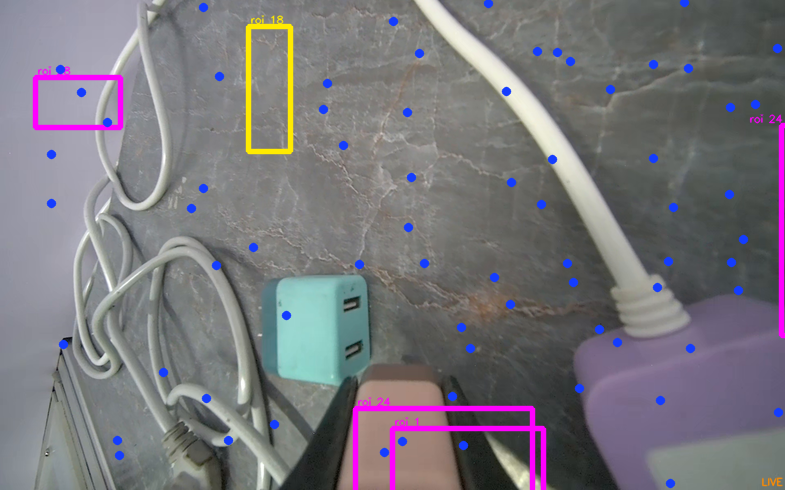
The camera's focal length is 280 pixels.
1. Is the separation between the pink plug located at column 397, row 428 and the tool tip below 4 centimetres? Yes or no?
yes
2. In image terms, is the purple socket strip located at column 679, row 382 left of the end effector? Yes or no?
no
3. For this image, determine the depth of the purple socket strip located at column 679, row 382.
The depth is 5.6 centimetres.
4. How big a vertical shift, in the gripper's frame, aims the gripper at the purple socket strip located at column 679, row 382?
That's 3.8 centimetres up, gripper frame.
